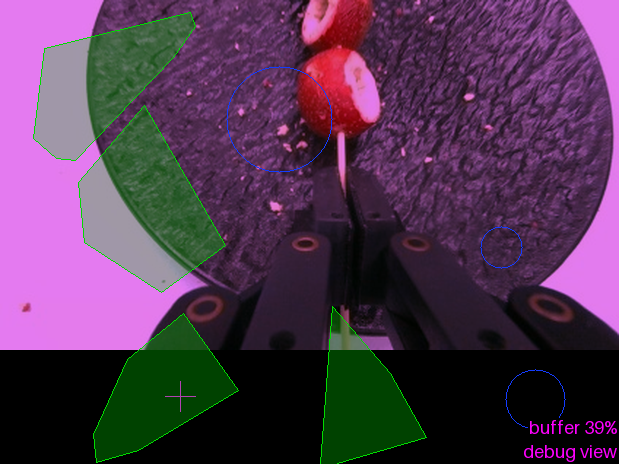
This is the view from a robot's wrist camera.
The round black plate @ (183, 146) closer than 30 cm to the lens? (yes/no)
yes
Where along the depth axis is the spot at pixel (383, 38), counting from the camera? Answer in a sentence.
The estimated depth of the spot at pixel (383, 38) from the camera is 14.8 cm.
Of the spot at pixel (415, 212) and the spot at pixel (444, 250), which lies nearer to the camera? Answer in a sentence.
For the spot at pixel (415, 212) versus the spot at pixel (444, 250), closer to the camera is the spot at pixel (444, 250).
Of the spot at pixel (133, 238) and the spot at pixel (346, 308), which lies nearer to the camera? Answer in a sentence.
Out of the spot at pixel (133, 238) and the spot at pixel (346, 308), closest to the camera is the spot at pixel (346, 308).
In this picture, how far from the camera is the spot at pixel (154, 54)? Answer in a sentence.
The spot at pixel (154, 54) has a depth from the camera of 12.2 cm.
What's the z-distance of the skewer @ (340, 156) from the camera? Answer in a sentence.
Seen from the camera, the skewer @ (340, 156) lies at a depth of 10.1 cm.
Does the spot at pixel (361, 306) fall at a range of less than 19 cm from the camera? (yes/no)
yes
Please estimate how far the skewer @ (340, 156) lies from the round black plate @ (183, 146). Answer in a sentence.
From the skewer @ (340, 156) to the round black plate @ (183, 146) it is 5.6 cm.
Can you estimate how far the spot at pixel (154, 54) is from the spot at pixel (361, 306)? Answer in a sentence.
Measured in 3D, the distance from the spot at pixel (361, 306) to the spot at pixel (154, 54) is 11.7 cm.
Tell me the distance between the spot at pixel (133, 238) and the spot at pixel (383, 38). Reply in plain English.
Straight-line distance, the spot at pixel (133, 238) to the spot at pixel (383, 38): 13.6 cm.
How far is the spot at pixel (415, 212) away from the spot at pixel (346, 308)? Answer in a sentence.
The 3D distance between the spot at pixel (415, 212) and the spot at pixel (346, 308) comes to 5.1 cm.
